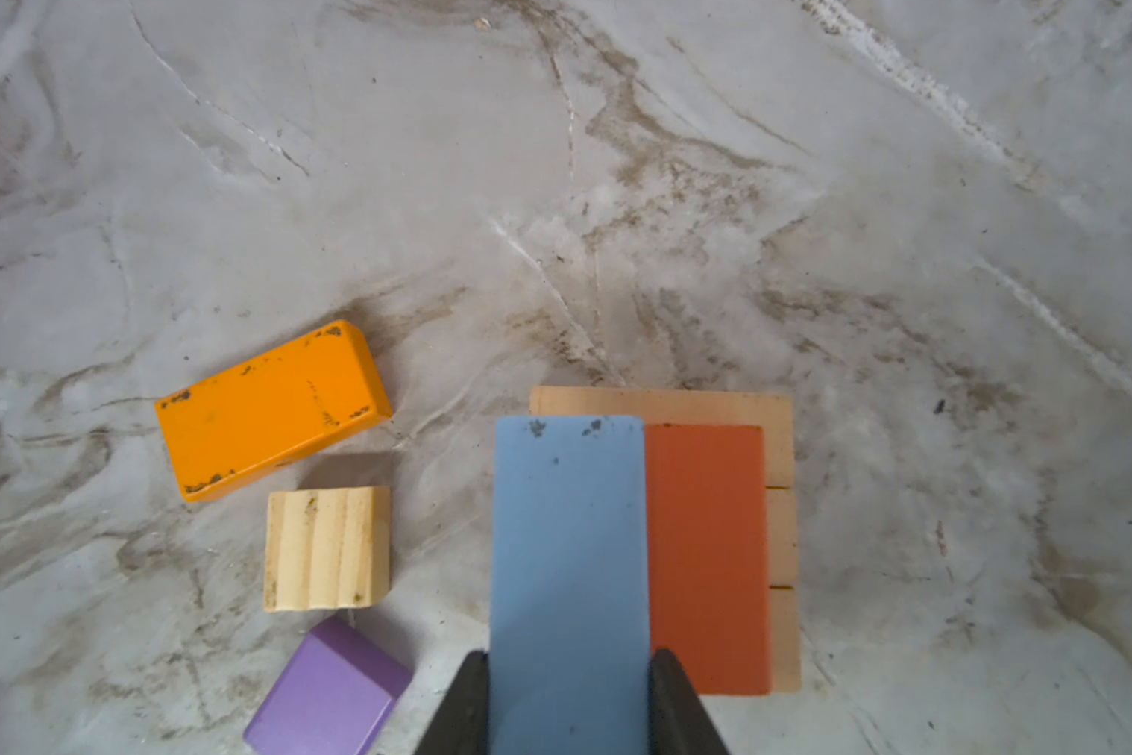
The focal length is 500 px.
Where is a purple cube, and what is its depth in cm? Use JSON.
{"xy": [320, 719], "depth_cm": 13.0}
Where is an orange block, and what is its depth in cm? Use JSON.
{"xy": [305, 396], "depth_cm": 14.3}
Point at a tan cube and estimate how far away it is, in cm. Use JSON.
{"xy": [329, 530], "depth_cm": 13.7}
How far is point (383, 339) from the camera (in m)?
0.160
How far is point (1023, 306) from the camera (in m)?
0.163
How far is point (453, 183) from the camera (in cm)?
16.7
